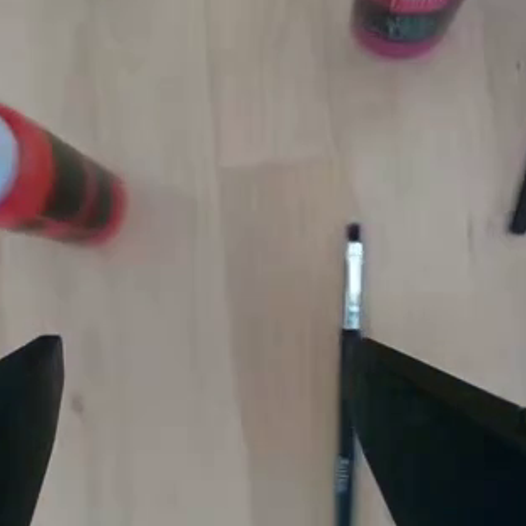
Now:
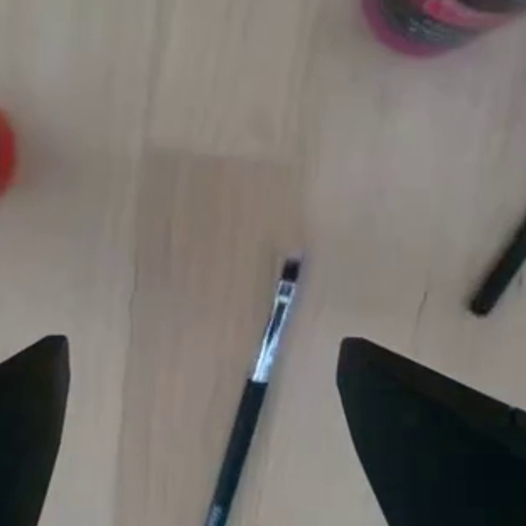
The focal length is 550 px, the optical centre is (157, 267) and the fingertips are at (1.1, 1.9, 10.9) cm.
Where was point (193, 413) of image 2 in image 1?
[300, 373]
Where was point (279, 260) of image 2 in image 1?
[342, 230]
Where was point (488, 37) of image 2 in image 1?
[453, 27]
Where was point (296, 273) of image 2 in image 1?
[359, 234]
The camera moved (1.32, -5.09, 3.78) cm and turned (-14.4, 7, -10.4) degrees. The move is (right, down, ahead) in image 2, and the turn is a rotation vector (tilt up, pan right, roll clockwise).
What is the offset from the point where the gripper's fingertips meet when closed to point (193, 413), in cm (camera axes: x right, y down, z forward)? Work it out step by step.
Same point in image 1: (300, 373)
Lens distortion: small
With the camera's turn undone = (300, 373) rotated by (14.4, -7, 10.4) degrees = (220, 250)
Parallax in y = 250 - 413 = -163 px
Pixels from centre = 250 - 267 = -17 px
Depth = (focal length · move down - pixels from centre · move ahead) / parallax = (550 · (-5.09) - (-17) · 3.78) / (-163) = (-2799.5 - (-64.26)) / (-163) = -2735.24 / (-163) = 16.8 cm
Right of the camera = (x - centre x) · depth / focal length = (193 - 157) · 16.8 / 550 = 1.1 cm
Down from the camera = (y - centre y) · depth / focal length = (413 - 267) · 16.8 / 550 = 4.5 cm
From the fingertips = (right, down, depth) - fingertips = (1.1, 4.5, 16.8) - (1.1, 1.9, 10.9) = (0.0, 2.6, 5.9) cm
Is that point where the fingertips would close? no
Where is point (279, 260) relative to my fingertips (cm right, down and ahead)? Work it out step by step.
Same point in image 1: (342, 230)
Lens distortion: small
With the camera's turn undone = (342, 230) rotated by (14.4, -7, 10.4) degrees = (292, 119)
Parallax in y = 119 - 260 = -141 px
Pixels from centre = 119 - 267 = -148 px
Depth = (focal length · move down - pixels from centre · move ahead) / parallax = (550 · (-5.09) - (-148) · 3.78) / (-141) = (-2799.5 - (-559.44)) / (-141) = -2240.06 / (-141) = 15.9 cm
Right of the camera = (x - centre x) · depth / focal length = (279 - 157) · 15.9 / 550 = 3.5 cm
Down from the camera = (y - centre y) · depth / focal length = (260 - 267) · 15.9 / 550 = -0.2 cm
From the fingertips = (right, down, depth) - fingertips = (3.5, -0.2, 15.9) - (1.1, 1.9, 10.9) = (2.4, -2.1, 5.0) cm
Is that point where the fingertips would close? no
